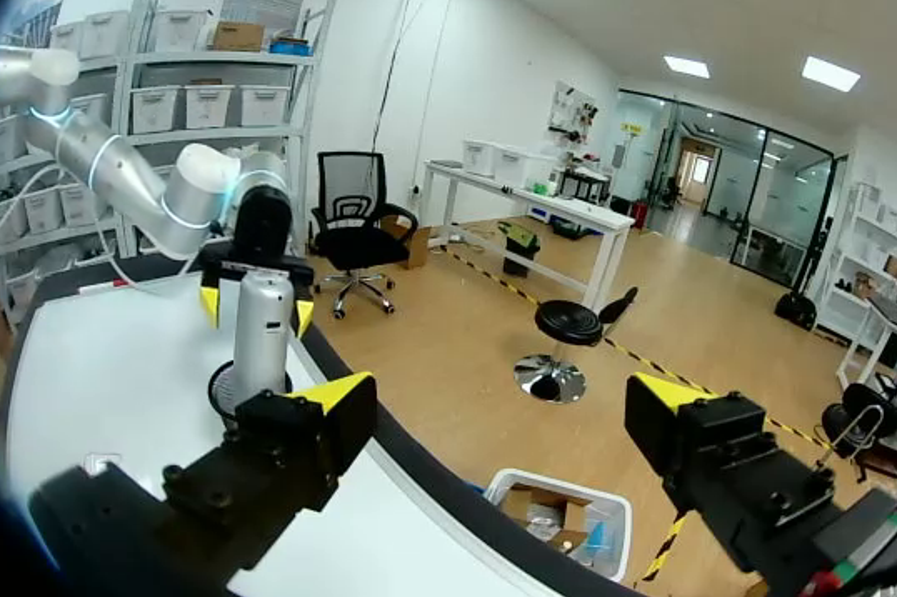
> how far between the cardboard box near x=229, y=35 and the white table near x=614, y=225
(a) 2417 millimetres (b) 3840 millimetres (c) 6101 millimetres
a
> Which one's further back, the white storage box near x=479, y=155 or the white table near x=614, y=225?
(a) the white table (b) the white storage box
b
